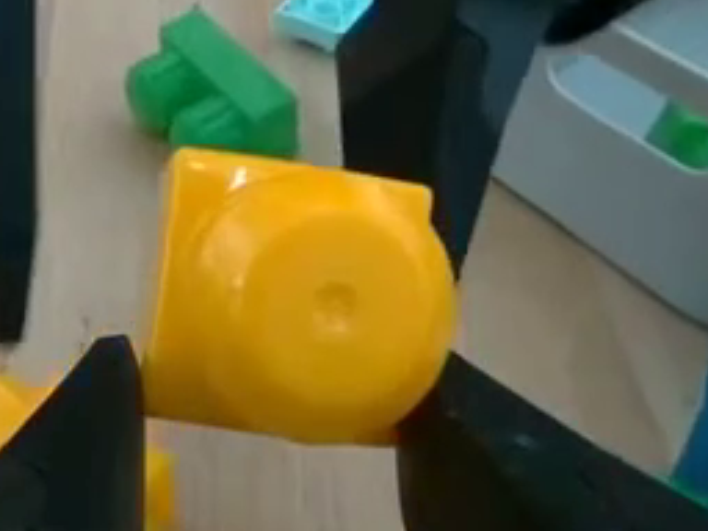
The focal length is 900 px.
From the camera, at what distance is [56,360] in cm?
25.8

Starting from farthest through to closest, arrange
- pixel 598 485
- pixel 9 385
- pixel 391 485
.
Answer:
pixel 391 485
pixel 9 385
pixel 598 485

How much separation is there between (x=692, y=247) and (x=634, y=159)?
0.03 metres

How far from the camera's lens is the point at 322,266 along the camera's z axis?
8.7cm

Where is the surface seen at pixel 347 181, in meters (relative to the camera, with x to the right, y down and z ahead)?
(-0.001, -0.008, 0.091)

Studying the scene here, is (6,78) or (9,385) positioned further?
(9,385)

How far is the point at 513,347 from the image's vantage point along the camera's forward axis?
11.36 inches

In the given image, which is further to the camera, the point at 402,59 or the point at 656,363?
the point at 656,363

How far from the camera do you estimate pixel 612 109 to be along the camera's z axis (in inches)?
15.10

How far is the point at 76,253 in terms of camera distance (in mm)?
287

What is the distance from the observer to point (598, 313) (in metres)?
0.30

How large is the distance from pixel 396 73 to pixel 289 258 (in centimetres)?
7.9

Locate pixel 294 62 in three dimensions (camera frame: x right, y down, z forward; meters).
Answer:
(-0.025, -0.084, 0.370)

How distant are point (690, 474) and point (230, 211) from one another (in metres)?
0.19

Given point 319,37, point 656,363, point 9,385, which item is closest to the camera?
point 9,385

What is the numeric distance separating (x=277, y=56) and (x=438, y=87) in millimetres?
241

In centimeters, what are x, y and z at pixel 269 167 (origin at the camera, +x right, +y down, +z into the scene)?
(-0.9, -1.0, 9.2)

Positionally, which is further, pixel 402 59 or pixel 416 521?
pixel 402 59

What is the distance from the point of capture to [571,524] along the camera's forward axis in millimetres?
69

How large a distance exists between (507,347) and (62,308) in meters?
0.14

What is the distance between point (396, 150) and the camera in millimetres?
151

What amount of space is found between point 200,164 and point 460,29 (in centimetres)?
6.5

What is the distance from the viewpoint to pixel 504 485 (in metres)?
0.08
